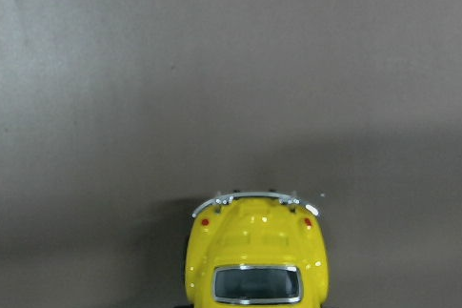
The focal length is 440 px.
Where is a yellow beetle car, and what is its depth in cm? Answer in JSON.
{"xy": [256, 260], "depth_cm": 13.1}
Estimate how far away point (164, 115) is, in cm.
16.6
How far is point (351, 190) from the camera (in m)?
0.168
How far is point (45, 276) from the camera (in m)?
0.181
